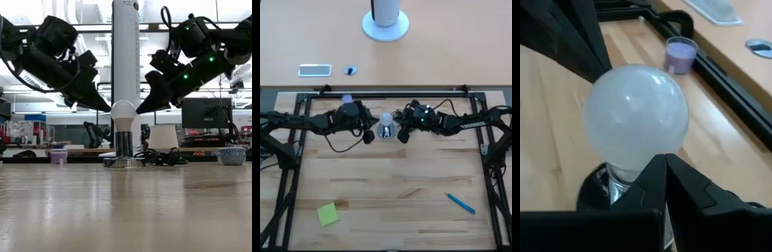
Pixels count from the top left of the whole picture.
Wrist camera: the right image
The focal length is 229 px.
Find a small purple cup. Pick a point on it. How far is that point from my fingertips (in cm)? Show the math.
Where the fingertips would meet: at (672, 165), depth ~ 10.9 cm
Small purple cup: at (681, 52), depth ~ 36.2 cm
Forward = object depth - fingertip depth = 36.2 - 10.9 = 25.3 cm
Right of the fingertips ~ 4.0 cm
Down from the fingertips ~ -13.7 cm
Total distance = sqrt(forward**2 + right**2 + down**2) = sqrt(25.3**2 + 4.0**2 + (-13.7)**2) = 29.0 cm
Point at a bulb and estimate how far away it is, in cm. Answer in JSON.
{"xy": [635, 120], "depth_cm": 11.3}
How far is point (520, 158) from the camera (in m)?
0.242
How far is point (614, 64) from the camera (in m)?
0.381
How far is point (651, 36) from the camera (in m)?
0.462
